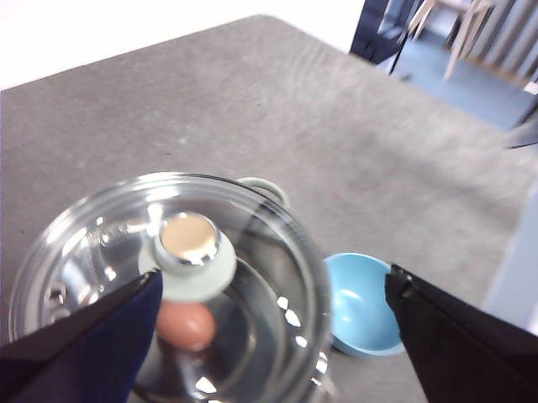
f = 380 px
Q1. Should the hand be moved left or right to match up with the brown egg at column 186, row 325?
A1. Left

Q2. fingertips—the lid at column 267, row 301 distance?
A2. About 10.8 inches

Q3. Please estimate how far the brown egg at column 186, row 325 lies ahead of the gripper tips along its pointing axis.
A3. About 6.8 inches

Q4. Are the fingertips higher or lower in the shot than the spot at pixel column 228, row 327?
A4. Higher

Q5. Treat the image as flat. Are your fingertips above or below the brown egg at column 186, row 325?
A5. Above

